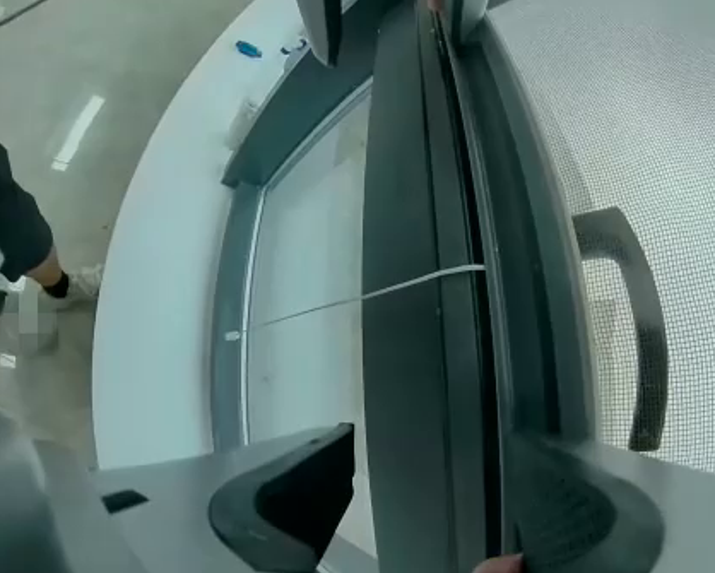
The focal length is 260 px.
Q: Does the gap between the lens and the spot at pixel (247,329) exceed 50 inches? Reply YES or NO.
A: NO
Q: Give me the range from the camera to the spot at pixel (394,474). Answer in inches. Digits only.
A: 5.2
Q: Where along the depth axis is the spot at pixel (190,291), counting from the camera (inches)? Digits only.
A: 26.6
